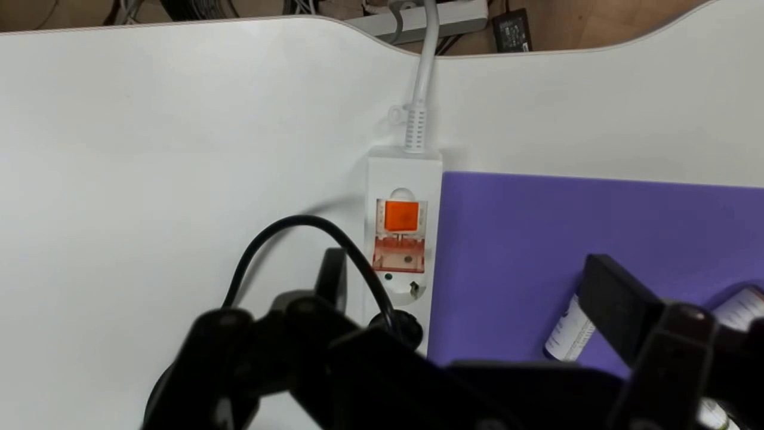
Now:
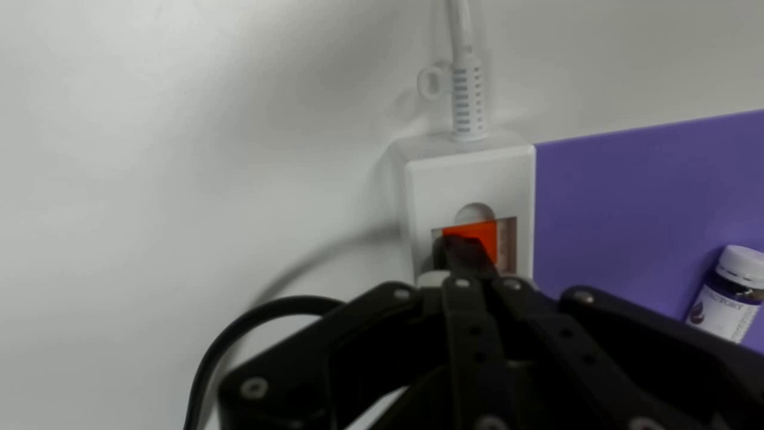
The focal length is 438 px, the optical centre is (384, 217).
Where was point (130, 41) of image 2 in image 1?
[234, 62]
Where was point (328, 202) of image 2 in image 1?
[326, 175]
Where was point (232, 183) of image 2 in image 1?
[272, 152]
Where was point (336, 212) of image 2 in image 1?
[330, 183]
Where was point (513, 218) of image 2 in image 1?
[425, 202]
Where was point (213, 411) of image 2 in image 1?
on the gripper
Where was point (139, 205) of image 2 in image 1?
[217, 155]
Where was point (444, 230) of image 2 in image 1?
[386, 202]
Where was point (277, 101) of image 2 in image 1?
[308, 110]
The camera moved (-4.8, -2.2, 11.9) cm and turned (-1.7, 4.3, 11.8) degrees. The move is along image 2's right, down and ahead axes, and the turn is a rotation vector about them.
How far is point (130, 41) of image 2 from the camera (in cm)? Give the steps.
Match in image 1: (234, 62)
Lens distortion: small
Corrected for the turn = (234, 62) rotated by (1.7, -4.3, -11.8) degrees = (163, 81)
Disparity in y = 81 - 41 = 40 px
Pixels from centre = 81 - 217 = -136 px
Depth = (focal length × move down - pixels from centre × move ahead) / disparity = (438 × (-2.2) - (-136) × 11.9) / 40 = (-963.6 - (-1618.4)) / 40 = 654.8 / 40 = 16.4 cm
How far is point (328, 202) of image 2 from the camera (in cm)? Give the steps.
Match in image 1: (326, 175)
Lens distortion: small
Corrected for the turn = (326, 175) rotated by (1.7, -4.3, -11.8) degrees = (283, 178)
Disparity in x = 283 - 328 = -45 px
Pixels from centre = 283 - 384 = -101 px
Depth = (focal length × move right - pixels from centre × move ahead) / disparity = (438 × (-4.8) - (-101) × 11.9) / (-45) = (-2102.4 - (-1201.9)) / (-45) = -900.5 / (-45) = 20.0 cm
